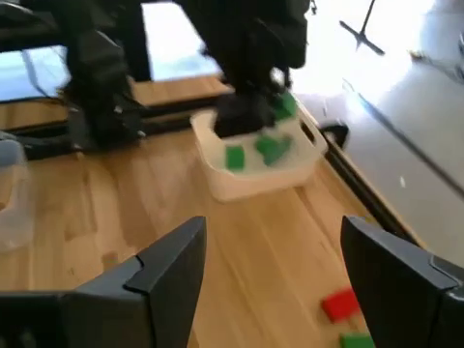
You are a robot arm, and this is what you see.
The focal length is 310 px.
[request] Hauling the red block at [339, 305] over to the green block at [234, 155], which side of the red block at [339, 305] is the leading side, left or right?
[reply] left
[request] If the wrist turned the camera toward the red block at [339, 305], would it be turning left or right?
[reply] right
